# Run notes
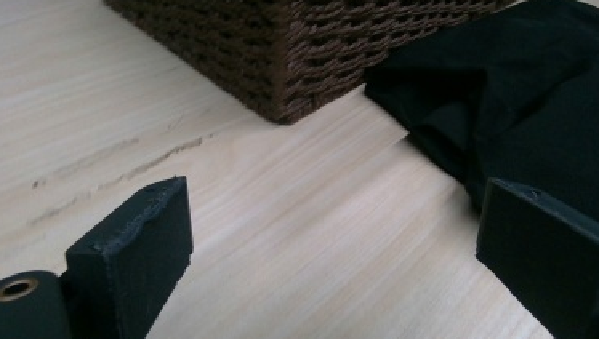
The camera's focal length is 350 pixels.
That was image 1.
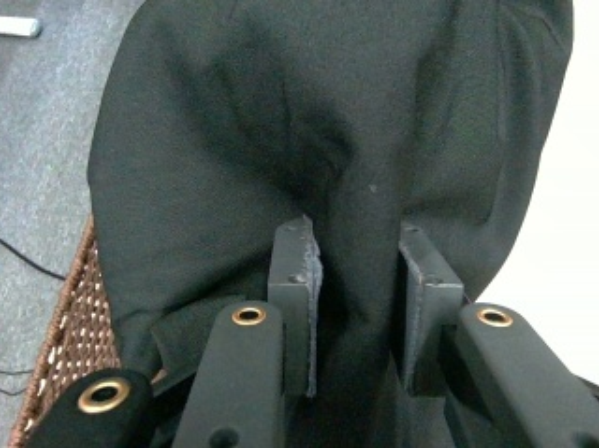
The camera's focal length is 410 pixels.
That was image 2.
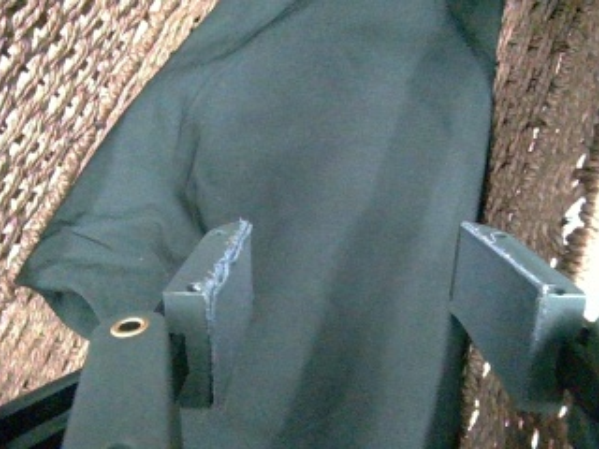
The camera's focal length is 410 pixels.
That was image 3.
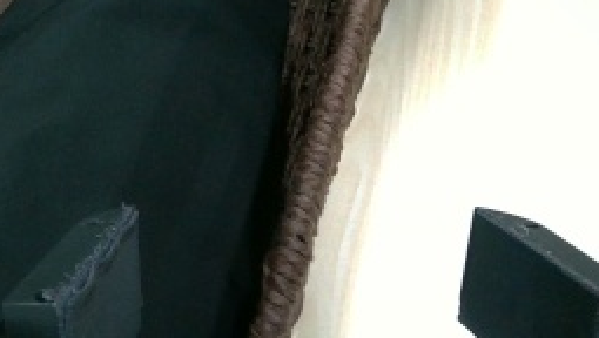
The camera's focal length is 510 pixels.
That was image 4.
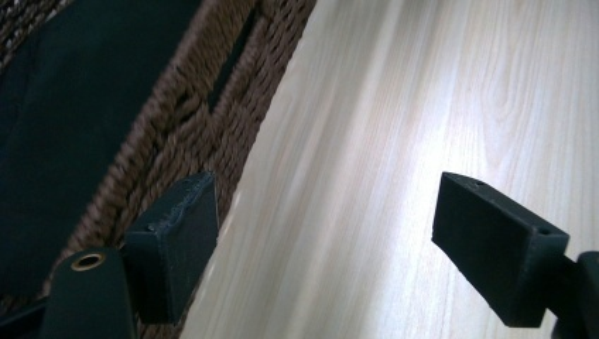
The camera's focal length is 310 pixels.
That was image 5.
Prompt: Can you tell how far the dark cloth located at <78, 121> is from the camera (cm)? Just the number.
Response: 20.2

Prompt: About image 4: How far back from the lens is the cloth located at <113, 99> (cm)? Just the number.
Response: 22.5

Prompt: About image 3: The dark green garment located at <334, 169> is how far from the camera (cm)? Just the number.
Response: 17.4

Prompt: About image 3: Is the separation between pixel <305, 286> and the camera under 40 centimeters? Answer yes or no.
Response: yes

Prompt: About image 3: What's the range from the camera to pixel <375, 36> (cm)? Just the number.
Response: 17.9

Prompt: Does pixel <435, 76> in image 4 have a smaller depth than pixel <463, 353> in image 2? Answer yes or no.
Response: no

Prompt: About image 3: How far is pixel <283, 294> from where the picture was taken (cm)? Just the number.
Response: 16.7

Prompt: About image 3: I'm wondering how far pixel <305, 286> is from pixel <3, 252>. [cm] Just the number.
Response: 17.1

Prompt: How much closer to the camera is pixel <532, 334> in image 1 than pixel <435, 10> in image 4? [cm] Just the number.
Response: 16.8

